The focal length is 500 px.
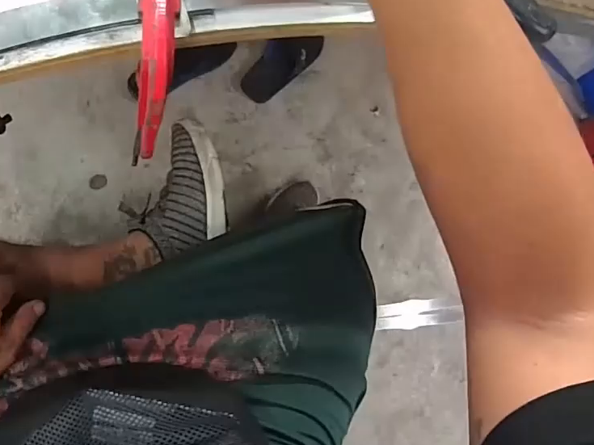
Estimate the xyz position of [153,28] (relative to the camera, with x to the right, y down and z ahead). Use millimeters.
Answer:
(-64, -97, 225)

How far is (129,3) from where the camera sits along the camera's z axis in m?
0.242

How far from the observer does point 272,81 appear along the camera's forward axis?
1123 mm

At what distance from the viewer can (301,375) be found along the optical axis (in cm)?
45.1

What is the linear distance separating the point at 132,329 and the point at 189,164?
250 mm

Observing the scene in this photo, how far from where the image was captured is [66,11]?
0.233 metres

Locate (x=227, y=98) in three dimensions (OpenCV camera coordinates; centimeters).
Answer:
(-14.5, -28.0, 108.6)

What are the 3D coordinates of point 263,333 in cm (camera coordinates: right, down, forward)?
(-3.0, 10.3, 45.4)

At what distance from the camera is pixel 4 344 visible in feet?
1.143

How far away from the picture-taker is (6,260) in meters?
0.438

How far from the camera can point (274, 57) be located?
1119mm

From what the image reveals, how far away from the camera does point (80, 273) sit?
20.33 inches

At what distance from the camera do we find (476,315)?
23.1cm
